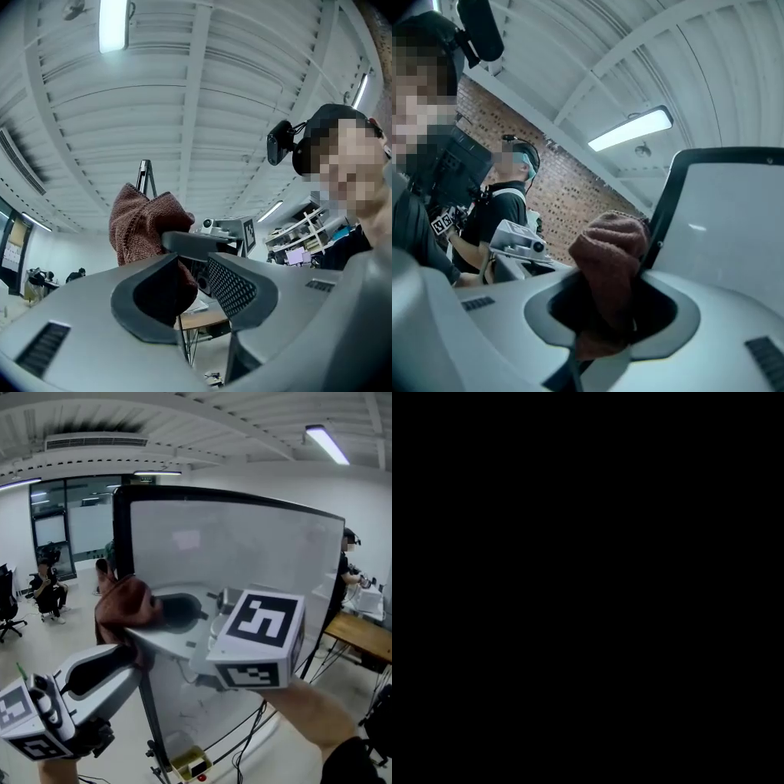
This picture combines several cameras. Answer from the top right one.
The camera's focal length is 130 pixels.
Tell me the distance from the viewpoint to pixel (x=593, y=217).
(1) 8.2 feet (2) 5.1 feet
(1) 8.2 feet
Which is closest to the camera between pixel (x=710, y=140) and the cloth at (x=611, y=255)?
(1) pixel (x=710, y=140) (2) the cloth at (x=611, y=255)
(2) the cloth at (x=611, y=255)
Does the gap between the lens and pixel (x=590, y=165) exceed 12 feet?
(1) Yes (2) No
(2) No
